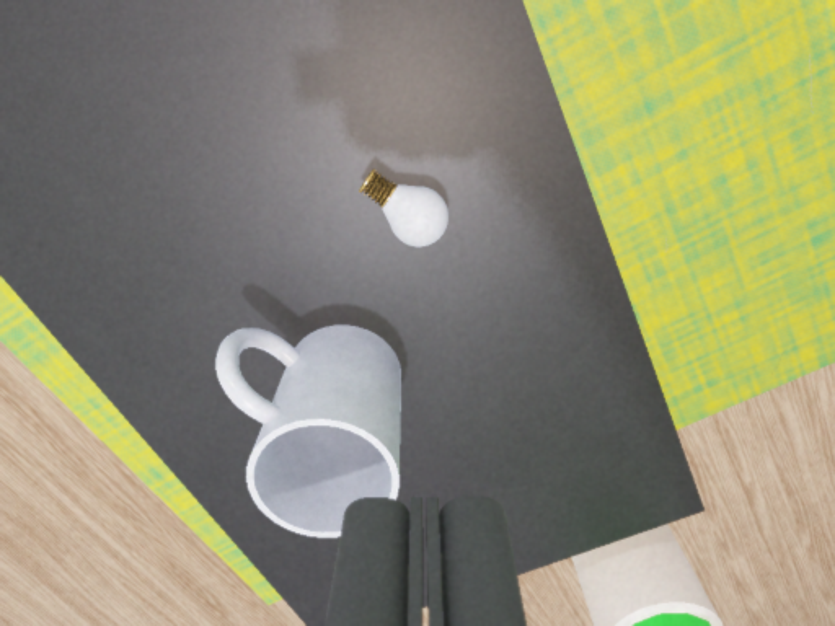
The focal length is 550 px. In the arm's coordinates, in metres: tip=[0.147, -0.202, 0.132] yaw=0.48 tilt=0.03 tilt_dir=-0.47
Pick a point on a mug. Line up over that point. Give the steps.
Mug: pixel (320, 392)
Going straight down, the gripper lands at: (415, 246)
Offset right in the image: about -0.045 m
Offset up in the image: about -0.053 m
Image right, in the arm's axes = (cos(yaw), sin(yaw)) = (cos(0.48), sin(0.48)) = (0.887, 0.462)
Image up, in the arm's axes = (-sin(yaw), cos(yaw)) = (-0.462, 0.887)
Move = offset right * image right + offset up * image up = -0.045 * (0.887, 0.462) + (-0.053) * (-0.462, 0.887) = (-0.015, -0.068) m
Goal = tip + move = (0.147, -0.202) + (-0.015, -0.068) = (0.132, -0.270) m
Length of the move = sqrt((-0.015)^2 + (-0.068)^2) = 0.070 m
Lined up to begin with (within 0.02 m)? 0.070 >= 0.02, so no
